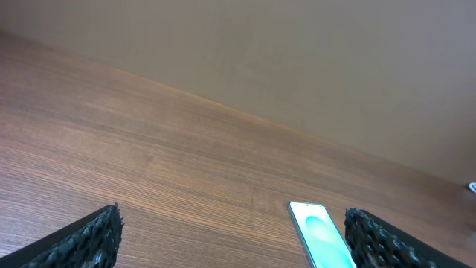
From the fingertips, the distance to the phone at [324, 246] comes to 11.1 inches.
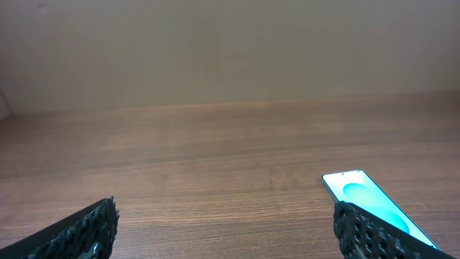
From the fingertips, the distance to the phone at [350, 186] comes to 11.5 inches.
